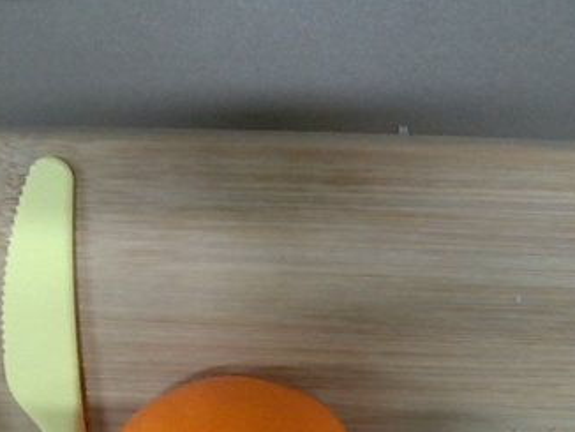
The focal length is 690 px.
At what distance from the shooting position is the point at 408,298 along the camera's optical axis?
0.603ft

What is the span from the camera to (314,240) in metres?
0.181

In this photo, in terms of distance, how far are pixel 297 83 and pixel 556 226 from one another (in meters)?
0.077

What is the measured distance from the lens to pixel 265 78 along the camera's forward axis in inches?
7.18

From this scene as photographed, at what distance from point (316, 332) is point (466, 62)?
8.2 cm

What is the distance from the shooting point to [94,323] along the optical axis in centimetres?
18.9

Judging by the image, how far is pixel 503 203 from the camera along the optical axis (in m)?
0.176

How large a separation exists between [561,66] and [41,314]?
15.3cm

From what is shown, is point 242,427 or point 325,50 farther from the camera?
point 325,50

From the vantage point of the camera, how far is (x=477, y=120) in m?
0.183

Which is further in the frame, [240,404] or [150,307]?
[150,307]

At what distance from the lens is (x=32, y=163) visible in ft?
0.586

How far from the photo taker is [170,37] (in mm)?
181

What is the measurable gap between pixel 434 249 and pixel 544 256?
2.9 centimetres

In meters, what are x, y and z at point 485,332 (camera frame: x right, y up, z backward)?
(0.054, -0.032, -0.185)

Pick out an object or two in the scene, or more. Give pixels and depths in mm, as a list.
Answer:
- yellow knife (46, 357): 190 mm

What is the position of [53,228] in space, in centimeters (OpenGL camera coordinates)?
(-6.2, -0.3, -18.1)
